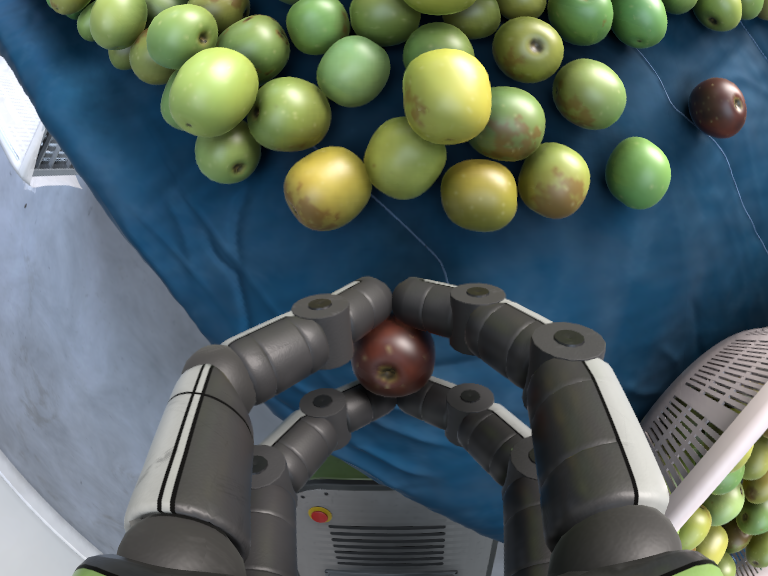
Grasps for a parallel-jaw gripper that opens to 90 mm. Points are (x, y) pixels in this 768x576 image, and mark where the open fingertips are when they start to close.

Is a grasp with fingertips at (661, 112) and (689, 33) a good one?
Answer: No

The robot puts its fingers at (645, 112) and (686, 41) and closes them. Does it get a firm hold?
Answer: No

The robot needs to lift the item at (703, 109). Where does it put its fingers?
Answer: [[683, 151], [717, 74]]

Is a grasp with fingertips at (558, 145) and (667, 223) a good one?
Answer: No

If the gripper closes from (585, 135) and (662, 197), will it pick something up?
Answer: Yes

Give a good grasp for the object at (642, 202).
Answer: [[615, 115], [627, 229]]

